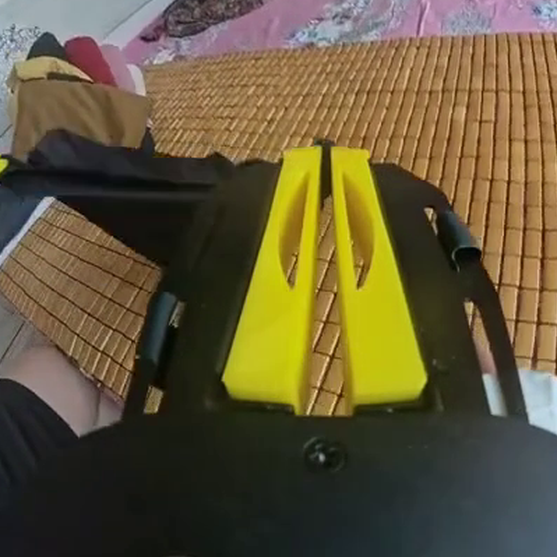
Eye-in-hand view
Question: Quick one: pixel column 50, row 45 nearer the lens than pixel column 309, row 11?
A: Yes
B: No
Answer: A: Yes

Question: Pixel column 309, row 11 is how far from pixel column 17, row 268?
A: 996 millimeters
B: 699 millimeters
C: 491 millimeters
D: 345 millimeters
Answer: A: 996 millimeters

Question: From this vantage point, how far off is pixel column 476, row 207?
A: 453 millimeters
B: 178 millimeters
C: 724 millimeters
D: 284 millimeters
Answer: A: 453 millimeters

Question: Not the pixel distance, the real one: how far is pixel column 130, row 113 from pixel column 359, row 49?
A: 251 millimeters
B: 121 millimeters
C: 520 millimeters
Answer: C: 520 millimeters

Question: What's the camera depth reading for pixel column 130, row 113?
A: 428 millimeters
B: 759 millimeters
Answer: B: 759 millimeters

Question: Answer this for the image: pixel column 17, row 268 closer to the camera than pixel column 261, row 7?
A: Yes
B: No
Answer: A: Yes

